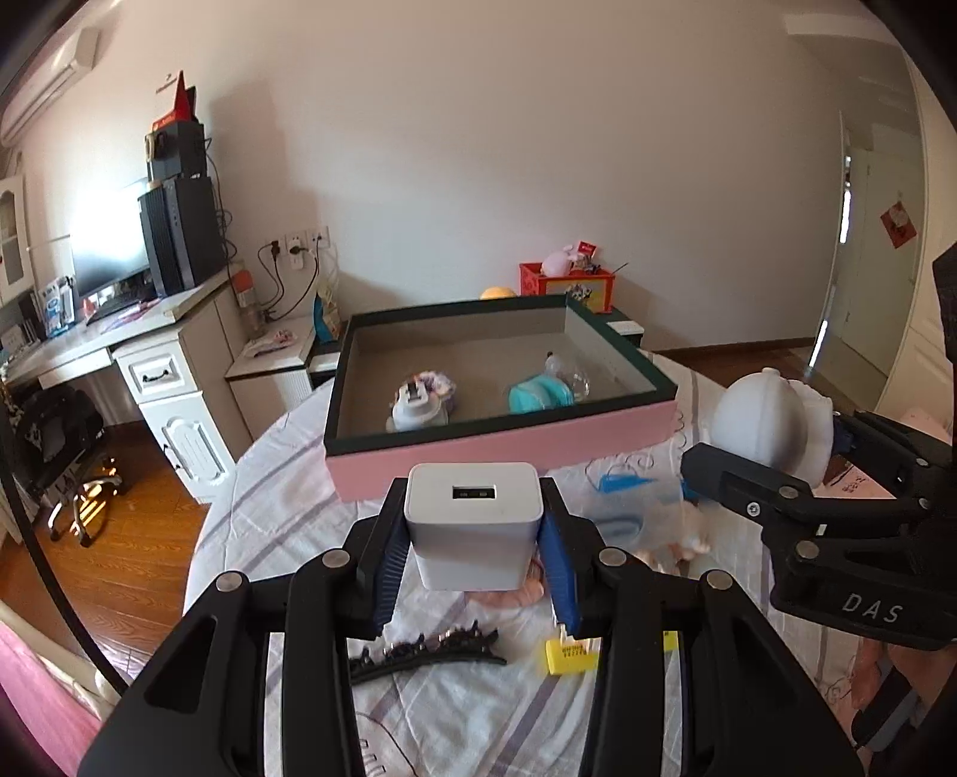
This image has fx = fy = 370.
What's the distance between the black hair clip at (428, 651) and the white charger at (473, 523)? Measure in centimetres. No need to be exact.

12

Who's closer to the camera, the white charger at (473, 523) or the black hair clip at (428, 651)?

white charger

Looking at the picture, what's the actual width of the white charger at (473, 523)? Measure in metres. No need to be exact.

0.04

